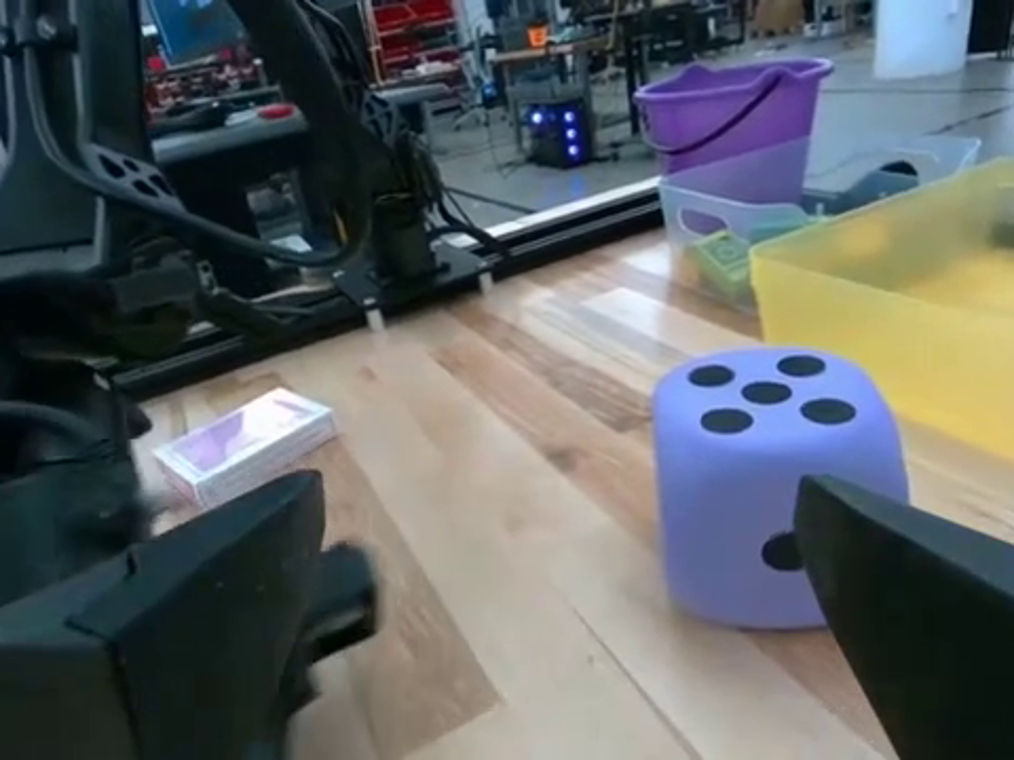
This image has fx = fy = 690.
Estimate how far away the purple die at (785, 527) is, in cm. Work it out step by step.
Physical span ~ 10.2 cm
Endpoints: (773, 348), (792, 629)
Apparent span = sqrt((792 - 773)**2 + (629 - 348)**2) = 282 px
Distance = focal length * physical span / apparent span = 690 * 10.2 / 282 = 25.0 cm
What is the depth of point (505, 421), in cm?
41.4
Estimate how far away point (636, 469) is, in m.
0.349
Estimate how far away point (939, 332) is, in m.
0.307
